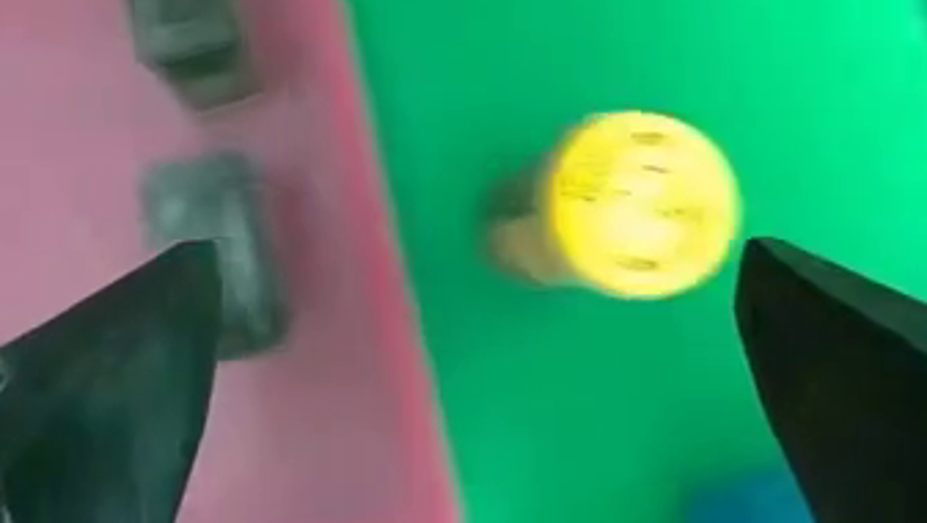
fingertips to the yellow-capped jar near (623, 205) along approach axis: 122 millimeters
the yellow-capped jar near (623, 205) left or right of hand: right
